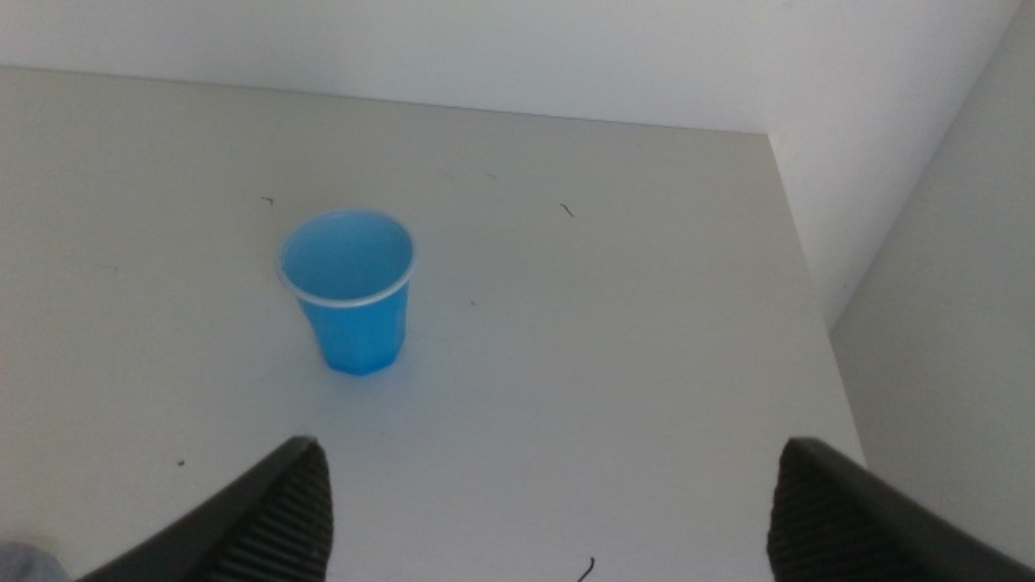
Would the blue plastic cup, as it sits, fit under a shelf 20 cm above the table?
yes
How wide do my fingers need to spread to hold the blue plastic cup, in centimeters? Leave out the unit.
6.3
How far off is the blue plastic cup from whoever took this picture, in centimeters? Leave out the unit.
41.1
